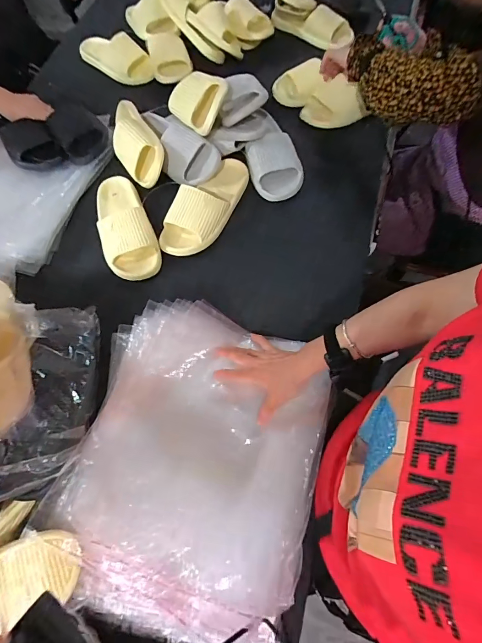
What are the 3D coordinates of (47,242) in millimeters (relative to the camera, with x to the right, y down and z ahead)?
(-392, -159, 731)

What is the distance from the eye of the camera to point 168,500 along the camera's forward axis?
20.14 inches

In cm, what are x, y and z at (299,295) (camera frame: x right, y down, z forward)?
(12.6, -5.5, 77.2)

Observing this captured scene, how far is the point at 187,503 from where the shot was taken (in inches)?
20.01

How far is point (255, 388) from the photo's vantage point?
1.837ft

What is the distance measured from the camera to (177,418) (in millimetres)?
550

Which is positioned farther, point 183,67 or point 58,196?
point 183,67

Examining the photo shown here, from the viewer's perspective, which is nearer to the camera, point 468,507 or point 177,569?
point 468,507

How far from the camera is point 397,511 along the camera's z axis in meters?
0.219

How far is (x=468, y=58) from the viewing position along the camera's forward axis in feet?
1.903

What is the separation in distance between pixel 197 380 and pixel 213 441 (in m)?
0.095

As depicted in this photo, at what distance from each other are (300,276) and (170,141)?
1.294 ft

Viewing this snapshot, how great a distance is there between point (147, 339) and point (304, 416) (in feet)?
0.884

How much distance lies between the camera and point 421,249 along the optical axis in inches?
38.76

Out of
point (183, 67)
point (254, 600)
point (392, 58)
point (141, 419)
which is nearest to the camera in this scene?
point (254, 600)

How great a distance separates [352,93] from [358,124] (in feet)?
0.242

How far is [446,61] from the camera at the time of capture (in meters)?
0.597

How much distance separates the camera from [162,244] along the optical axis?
2.516ft

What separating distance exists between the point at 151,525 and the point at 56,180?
0.727 m

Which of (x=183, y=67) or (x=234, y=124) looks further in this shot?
(x=183, y=67)

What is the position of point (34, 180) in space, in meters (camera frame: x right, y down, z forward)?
(-0.465, -0.318, 0.810)

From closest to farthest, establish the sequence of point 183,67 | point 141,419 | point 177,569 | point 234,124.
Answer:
point 177,569 → point 141,419 → point 234,124 → point 183,67

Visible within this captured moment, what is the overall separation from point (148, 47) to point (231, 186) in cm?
56.9
